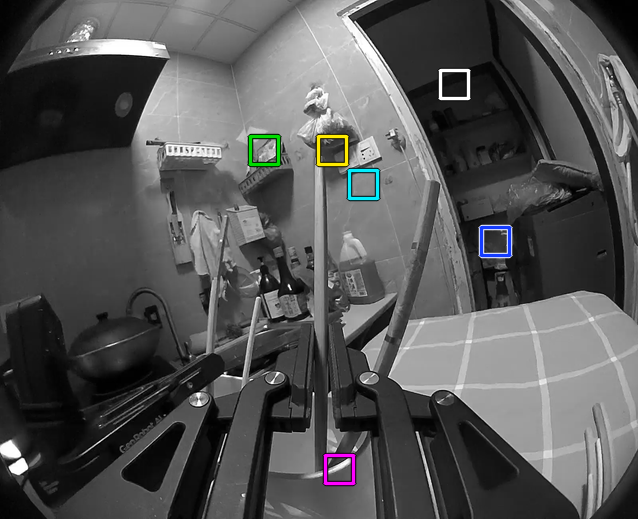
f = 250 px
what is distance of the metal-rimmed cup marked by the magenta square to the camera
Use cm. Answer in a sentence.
The metal-rimmed cup marked by the magenta square sits 6.9 centimetres from the camera.
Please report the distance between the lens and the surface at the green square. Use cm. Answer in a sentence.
Seen from the camera, the surface at the green square lies at a depth of 97.6 centimetres.
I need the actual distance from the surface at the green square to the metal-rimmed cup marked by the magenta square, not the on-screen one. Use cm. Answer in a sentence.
The straight-line distance between the surface at the green square and the metal-rimmed cup marked by the magenta square is 110.6 centimetres.
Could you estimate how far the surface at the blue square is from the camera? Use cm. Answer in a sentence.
In this image, the depth of the surface at the blue square is roughly 151.0 centimetres.
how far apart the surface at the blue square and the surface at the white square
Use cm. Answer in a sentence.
The estimated distance from the surface at the white square to the surface at the blue square is 136.0 centimetres.
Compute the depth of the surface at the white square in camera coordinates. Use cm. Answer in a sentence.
The distance between the camera and the surface at the white square comes out to 138.9 centimetres.
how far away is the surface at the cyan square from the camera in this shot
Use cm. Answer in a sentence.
Along the camera's viewing axis, the surface at the cyan square is 81.6 centimetres out.
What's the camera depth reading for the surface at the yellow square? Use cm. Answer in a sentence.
The distance between the lens and the surface at the yellow square is 84.6 centimetres.
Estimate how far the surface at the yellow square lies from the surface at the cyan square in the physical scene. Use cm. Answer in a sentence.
The straight-line distance between the surface at the cyan square and the surface at the yellow square is 18.2 centimetres.
